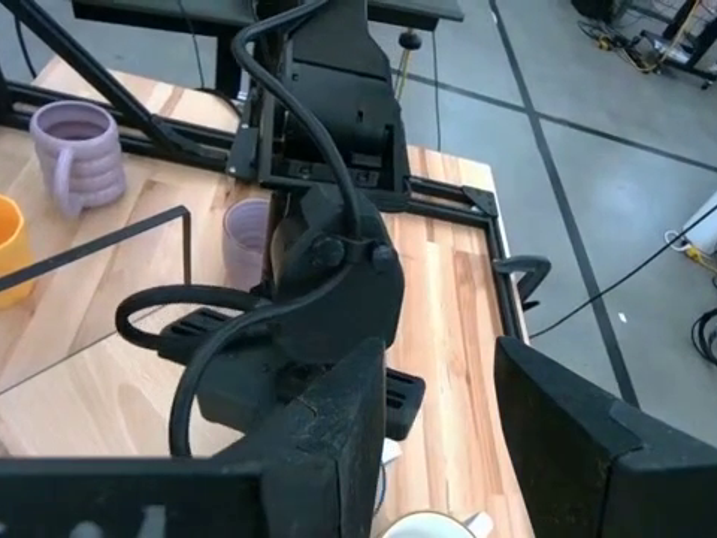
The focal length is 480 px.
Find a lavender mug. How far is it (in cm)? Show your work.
Position in the image: (72, 127)
Opposite edges: (66, 102), (94, 206)
Size in pixels = sqrt((94 - 66)^2 + (206 - 102)^2) = 108 px
Real size ≈ 12.4 cm
Depth = focal length * real size / size in pixels = 480 * 12.4 / 108 = 55.1 cm
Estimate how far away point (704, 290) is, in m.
2.474
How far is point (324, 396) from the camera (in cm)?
7.4
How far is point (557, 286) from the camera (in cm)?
215.0
